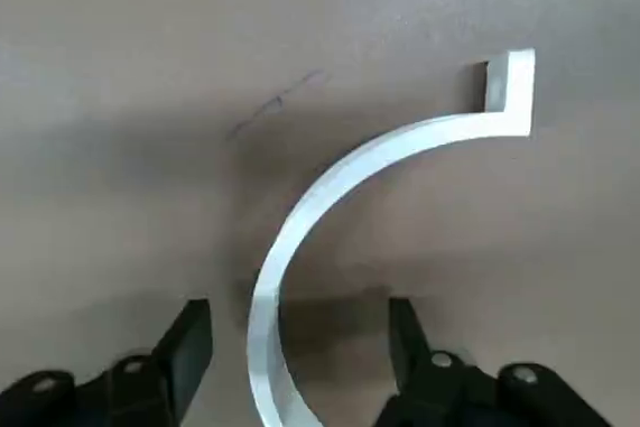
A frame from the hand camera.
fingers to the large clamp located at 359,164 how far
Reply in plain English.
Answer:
About 65 mm from the large clamp located at 359,164.
